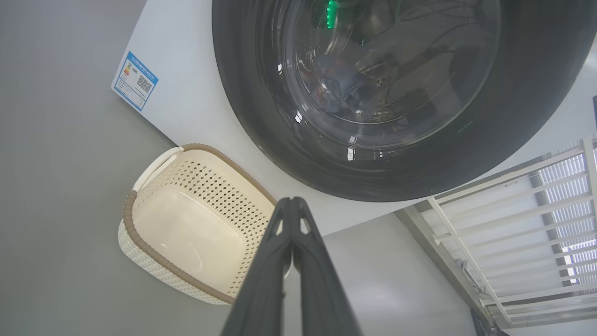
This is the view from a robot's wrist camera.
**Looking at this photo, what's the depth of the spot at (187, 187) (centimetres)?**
I'd estimate 49.1 centimetres.

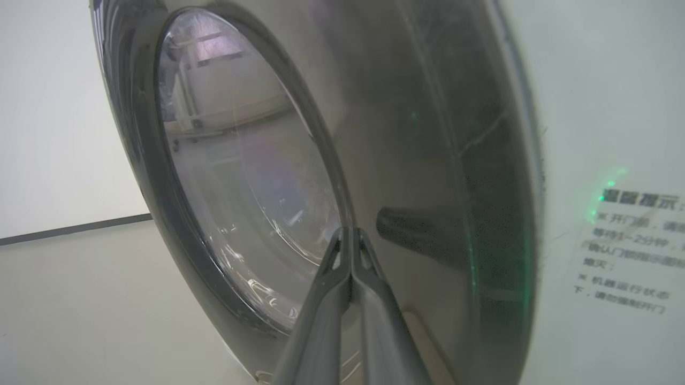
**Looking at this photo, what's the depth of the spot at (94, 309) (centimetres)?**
I'd estimate 81.3 centimetres.

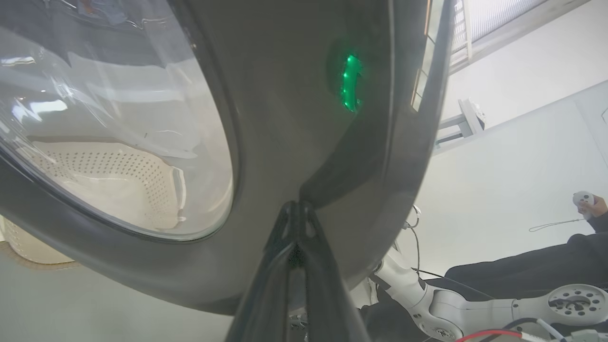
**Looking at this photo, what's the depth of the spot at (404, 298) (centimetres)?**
I'd estimate 48.8 centimetres.

